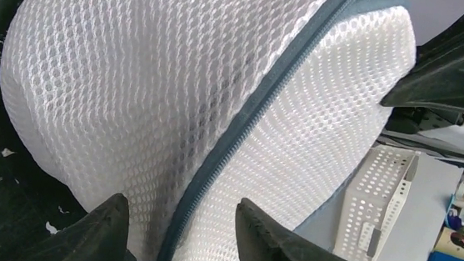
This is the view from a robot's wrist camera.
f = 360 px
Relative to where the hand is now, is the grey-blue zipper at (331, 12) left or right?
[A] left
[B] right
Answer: B
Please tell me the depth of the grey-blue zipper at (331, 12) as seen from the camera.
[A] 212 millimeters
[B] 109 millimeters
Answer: B
